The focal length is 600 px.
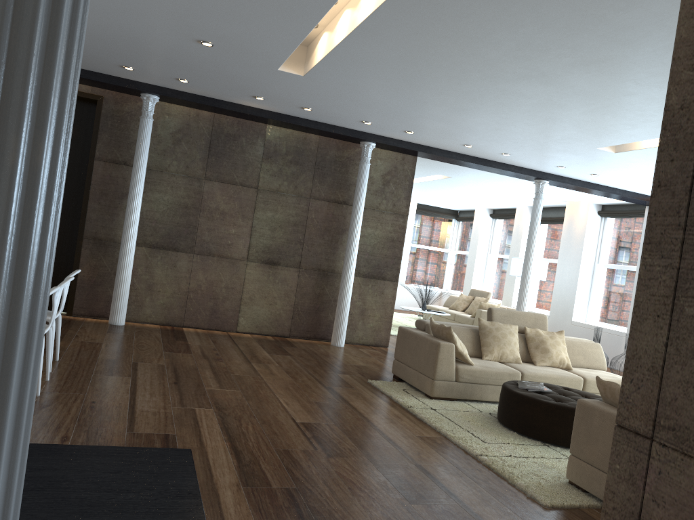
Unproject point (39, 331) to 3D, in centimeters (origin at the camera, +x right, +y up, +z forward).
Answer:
(-25, -6, 48)

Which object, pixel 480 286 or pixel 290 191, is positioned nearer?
pixel 290 191

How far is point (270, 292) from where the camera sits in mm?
8389

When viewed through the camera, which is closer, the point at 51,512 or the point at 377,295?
the point at 51,512

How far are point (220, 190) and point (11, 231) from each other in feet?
25.8

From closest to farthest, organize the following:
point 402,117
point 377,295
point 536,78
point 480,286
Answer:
point 536,78 < point 402,117 < point 377,295 < point 480,286

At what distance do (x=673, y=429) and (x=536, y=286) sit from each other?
12.8 m

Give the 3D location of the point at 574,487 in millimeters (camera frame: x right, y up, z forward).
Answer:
(1477, -1482, 3905)

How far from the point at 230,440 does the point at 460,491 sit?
4.83 ft

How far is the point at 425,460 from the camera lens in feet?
13.4

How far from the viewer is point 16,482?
479 millimetres

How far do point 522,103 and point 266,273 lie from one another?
13.7ft

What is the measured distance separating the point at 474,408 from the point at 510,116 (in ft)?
9.98

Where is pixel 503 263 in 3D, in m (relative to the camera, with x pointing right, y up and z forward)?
(3.85, -0.07, 14.76)

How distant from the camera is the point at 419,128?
7561mm

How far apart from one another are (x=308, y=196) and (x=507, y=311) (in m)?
3.23

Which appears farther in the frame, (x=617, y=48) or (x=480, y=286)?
(x=480, y=286)

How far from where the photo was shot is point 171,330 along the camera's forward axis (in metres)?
7.72

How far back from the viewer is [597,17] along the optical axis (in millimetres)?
3746

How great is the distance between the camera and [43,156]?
1.45ft

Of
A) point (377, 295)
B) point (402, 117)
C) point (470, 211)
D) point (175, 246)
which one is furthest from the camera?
point (470, 211)

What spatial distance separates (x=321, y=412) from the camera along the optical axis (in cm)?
489

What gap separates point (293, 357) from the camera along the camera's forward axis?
7.07 meters
